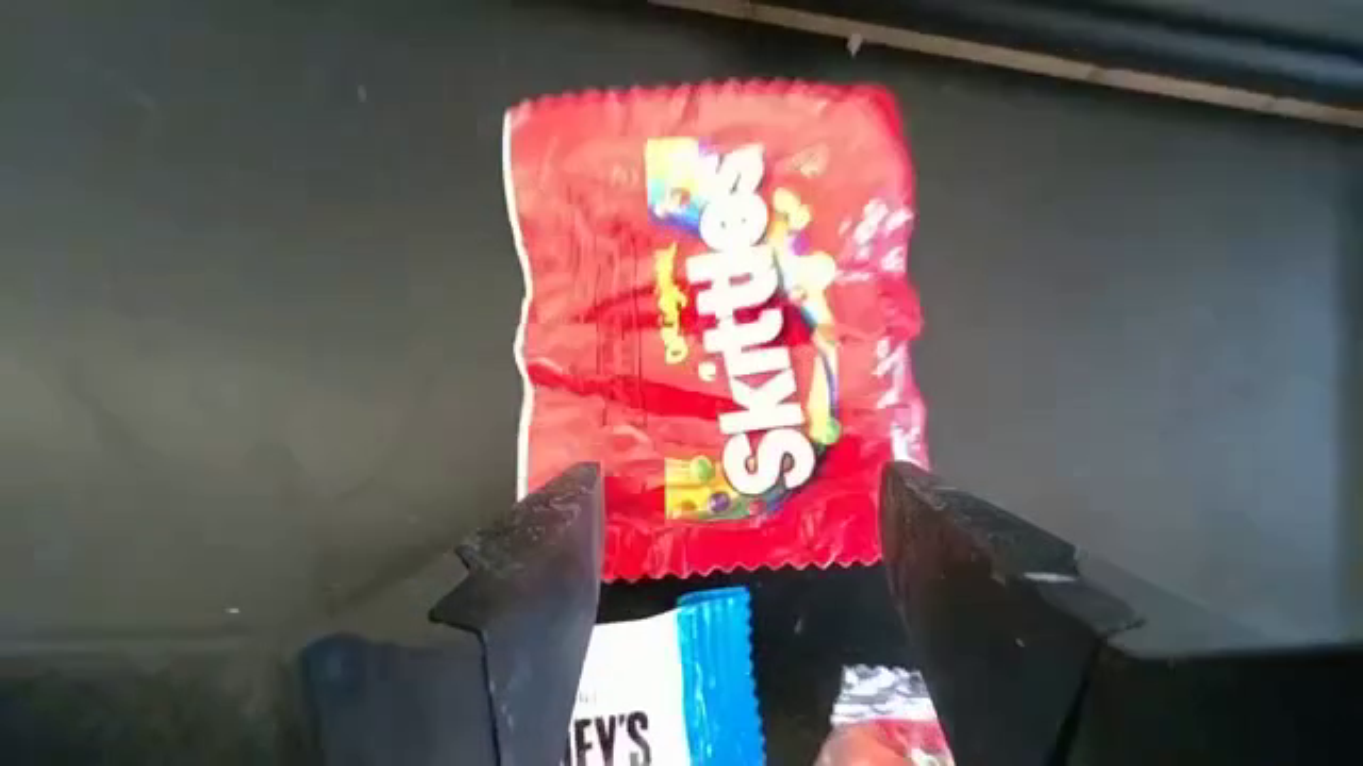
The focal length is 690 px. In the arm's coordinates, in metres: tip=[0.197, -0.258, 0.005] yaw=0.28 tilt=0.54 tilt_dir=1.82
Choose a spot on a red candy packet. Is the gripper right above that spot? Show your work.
Red candy packet: at (714, 320)
Spot straight below the gripper: (740, 494)
Offset right in the image ~ -0.005 m
Offset up in the image ~ 0.030 m
Image right, in the arm's axes = (cos(yaw), sin(yaw)) = (cos(0.28), sin(0.28)) = (0.961, 0.276)
Image up, in the arm's axes = (-sin(yaw), cos(yaw)) = (-0.276, 0.961)
Move = offset right * image right + offset up * image up = -0.005 * (0.961, 0.276) + 0.030 * (-0.276, 0.961) = (-0.013, 0.027) m
Target = tip + move = (0.197, -0.258) + (-0.013, 0.027) = (0.184, -0.231) m
Length of the move = sqrt((-0.013)**2 + 0.027**2) = 0.030 m
Lined up (within 0.02 m)? 0.030 >= 0.02, so no
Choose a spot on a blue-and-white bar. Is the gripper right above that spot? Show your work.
Blue-and-white bar: at (639, 713)
Spot straight below the gripper: (740, 494)
Offset right in the image ~ -0.016 m
Offset up in the image ~ -0.035 m
Image right, in the arm's axes = (cos(yaw), sin(yaw)) = (cos(0.28), sin(0.28)) = (0.961, 0.276)
Image up, in the arm's axes = (-sin(yaw), cos(yaw)) = (-0.276, 0.961)
Move = offset right * image right + offset up * image up = -0.016 * (0.961, 0.276) + (-0.035) * (-0.276, 0.961) = (-0.006, -0.038) m
Target = tip + move = (0.197, -0.258) + (-0.006, -0.038) = (0.191, -0.296) m
Length of the move = sqrt((-0.006)**2 + (-0.038)**2) = 0.038 m
Lined up (within 0.02 m)? 0.038 >= 0.02, so no
